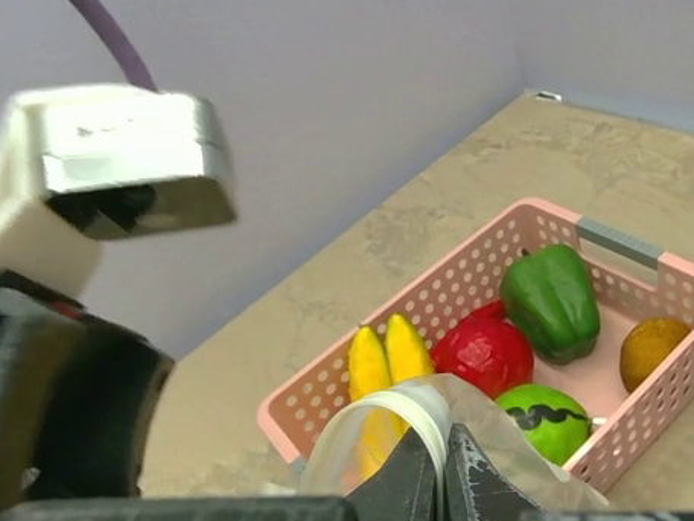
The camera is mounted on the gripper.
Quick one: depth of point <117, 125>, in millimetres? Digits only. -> 170
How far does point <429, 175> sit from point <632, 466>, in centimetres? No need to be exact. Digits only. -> 45
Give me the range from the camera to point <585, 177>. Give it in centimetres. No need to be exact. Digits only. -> 69
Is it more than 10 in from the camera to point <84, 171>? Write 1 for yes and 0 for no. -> 0
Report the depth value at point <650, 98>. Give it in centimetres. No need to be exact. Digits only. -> 73
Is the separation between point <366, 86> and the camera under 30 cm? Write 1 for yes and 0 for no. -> 0
